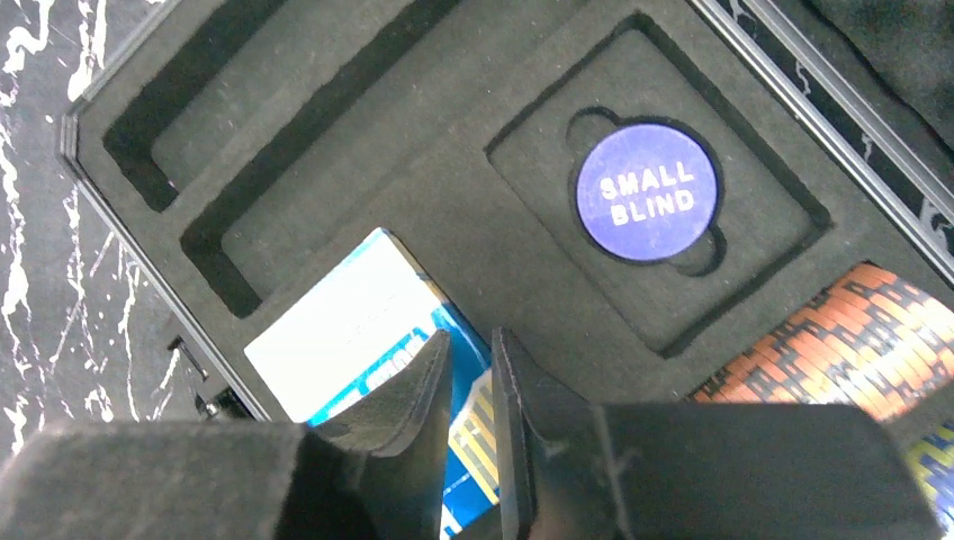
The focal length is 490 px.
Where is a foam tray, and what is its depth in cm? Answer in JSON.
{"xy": [289, 124], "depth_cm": 17.2}
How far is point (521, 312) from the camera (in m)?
0.159
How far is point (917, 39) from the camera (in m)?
0.137
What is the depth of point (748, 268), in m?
0.160
